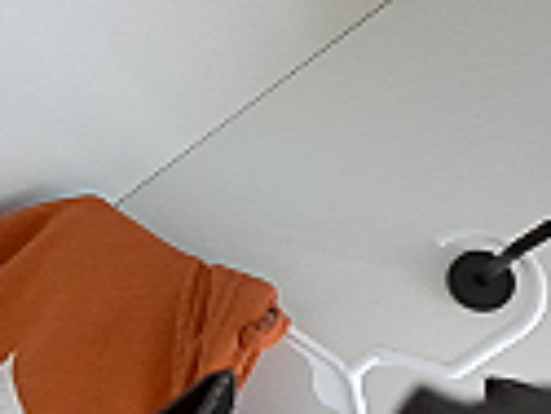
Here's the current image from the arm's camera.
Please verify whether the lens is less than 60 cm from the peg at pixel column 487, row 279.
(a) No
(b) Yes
b
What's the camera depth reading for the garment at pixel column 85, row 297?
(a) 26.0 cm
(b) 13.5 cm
a
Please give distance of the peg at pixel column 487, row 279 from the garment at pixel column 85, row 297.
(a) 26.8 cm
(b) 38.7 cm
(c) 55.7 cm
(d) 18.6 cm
a
